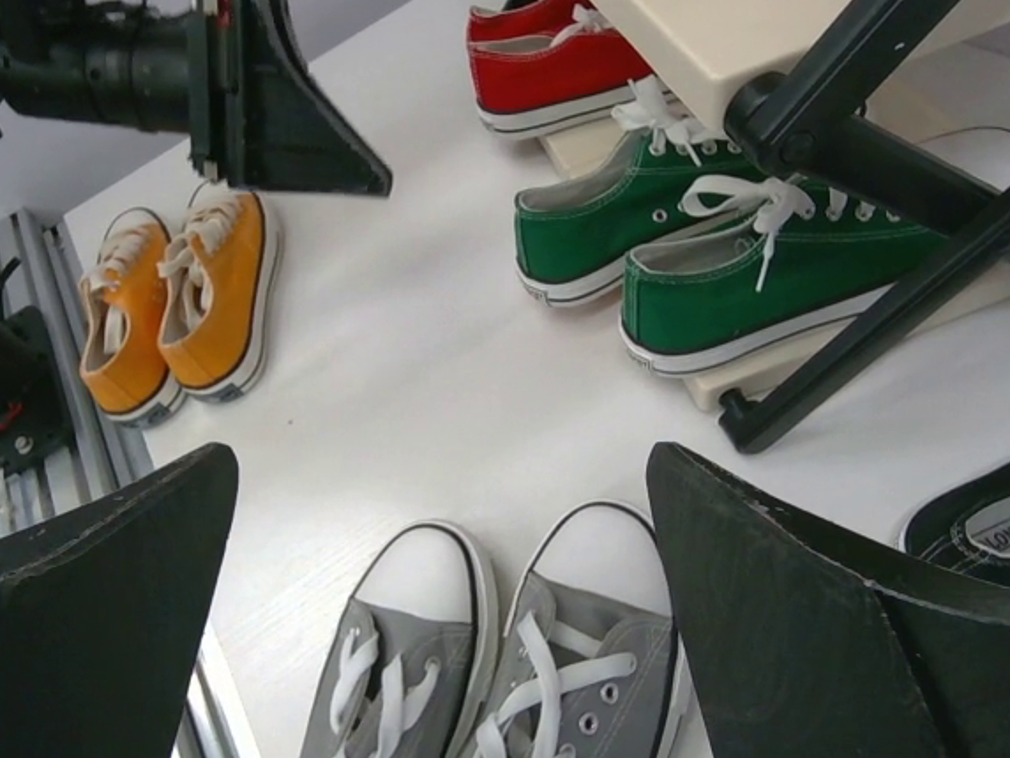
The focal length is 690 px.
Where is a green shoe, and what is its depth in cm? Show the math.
Pixel: (710, 299)
Endpoints: (743, 180), (799, 333)
Apparent size = √((799 − 743)² + (333 − 180)²) = 163 px
Actual size ≈ 8.9 cm
Distance from the camera = focal length × actual size / apparent size = 690 × 8.9 / 163 = 37.7 cm
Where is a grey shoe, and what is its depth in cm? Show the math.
Pixel: (588, 698)
Endpoints: (507, 634), (687, 703)
Apparent size = √((687 − 507)² + (703 − 634)²) = 193 px
Actual size ≈ 8.7 cm
Distance from the camera = focal length × actual size / apparent size = 690 × 8.7 / 193 = 31.1 cm
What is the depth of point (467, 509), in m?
0.425
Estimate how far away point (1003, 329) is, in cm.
39.4
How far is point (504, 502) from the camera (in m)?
0.420
